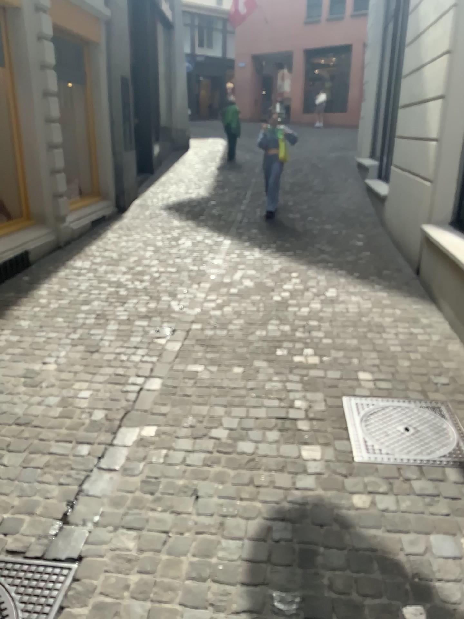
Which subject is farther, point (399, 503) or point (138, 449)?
point (138, 449)

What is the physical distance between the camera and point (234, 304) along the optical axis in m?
4.46

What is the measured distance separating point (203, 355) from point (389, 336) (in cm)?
139

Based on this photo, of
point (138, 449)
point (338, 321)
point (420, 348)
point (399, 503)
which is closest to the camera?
point (399, 503)

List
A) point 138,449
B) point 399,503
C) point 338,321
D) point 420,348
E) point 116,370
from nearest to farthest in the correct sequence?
point 399,503 < point 138,449 < point 116,370 < point 420,348 < point 338,321

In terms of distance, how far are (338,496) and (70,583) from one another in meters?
1.12

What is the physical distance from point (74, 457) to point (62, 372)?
91 centimetres

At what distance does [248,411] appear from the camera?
9.30 ft

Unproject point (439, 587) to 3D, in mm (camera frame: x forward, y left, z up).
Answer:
(1752, -725, -989)

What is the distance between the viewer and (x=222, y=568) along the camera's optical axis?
1.84 metres

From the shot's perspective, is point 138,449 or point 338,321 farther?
point 338,321

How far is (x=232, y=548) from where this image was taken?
1.92 metres

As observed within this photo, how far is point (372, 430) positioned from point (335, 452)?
11.4 inches

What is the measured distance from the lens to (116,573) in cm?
182

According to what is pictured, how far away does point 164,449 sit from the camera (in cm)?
252

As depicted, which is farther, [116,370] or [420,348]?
[420,348]

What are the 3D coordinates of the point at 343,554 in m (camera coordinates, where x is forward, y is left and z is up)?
(1.90, -0.42, -0.94)

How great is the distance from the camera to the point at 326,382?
3.14 meters

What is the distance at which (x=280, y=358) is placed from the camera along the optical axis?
11.4ft

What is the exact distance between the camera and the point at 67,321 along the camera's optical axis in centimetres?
404

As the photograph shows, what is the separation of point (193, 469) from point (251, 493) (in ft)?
1.04

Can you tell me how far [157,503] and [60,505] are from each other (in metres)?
0.41

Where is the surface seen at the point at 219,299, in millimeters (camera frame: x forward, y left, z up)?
(4578, 101, 26)
